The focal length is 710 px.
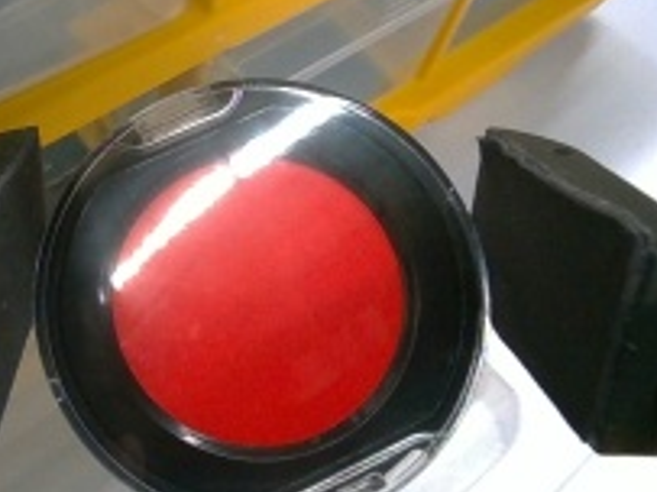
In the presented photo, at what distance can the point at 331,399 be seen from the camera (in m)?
0.088

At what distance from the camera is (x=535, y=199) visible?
0.100 metres

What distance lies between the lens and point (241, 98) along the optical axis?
0.304ft

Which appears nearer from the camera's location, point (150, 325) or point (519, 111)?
point (150, 325)

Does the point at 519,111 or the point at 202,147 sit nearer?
the point at 202,147

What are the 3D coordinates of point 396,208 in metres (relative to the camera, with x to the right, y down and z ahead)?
(0.008, -0.005, 0.094)

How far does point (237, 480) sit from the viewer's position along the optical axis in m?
0.083

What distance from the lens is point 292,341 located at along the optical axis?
0.290ft

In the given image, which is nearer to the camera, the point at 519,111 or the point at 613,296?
the point at 613,296

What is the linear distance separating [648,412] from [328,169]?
0.156 feet

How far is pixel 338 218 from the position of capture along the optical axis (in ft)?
0.303

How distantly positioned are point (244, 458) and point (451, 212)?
41mm

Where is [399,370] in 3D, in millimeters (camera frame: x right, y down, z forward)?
(8, 16, 91)

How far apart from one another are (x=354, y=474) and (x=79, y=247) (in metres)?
0.044

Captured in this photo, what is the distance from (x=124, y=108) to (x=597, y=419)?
11.3 centimetres

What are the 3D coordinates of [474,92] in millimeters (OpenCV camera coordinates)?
(62, -68, 322)

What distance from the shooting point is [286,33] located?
176mm

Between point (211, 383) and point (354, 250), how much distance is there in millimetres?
25

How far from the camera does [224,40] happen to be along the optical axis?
16.0 cm

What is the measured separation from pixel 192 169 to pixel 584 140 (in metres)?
0.280

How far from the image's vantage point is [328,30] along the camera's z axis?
0.186 meters
